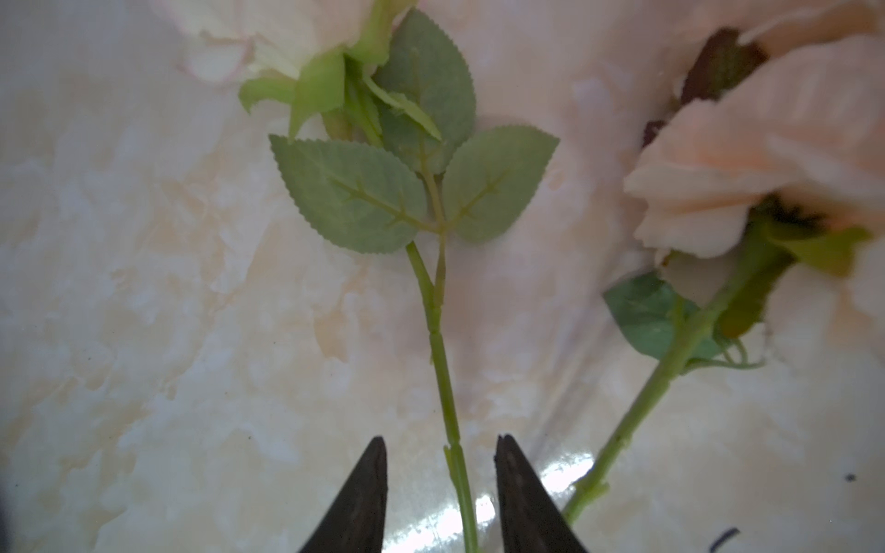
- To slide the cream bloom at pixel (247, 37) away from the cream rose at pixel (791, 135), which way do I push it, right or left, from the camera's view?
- Left.
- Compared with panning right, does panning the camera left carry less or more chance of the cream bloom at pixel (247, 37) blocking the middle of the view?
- More.
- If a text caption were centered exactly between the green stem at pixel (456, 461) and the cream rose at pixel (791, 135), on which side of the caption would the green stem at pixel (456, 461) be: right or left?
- Left.
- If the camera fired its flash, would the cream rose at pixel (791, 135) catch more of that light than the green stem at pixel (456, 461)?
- Yes.
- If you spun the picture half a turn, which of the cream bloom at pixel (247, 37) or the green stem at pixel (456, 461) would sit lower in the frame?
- The cream bloom.
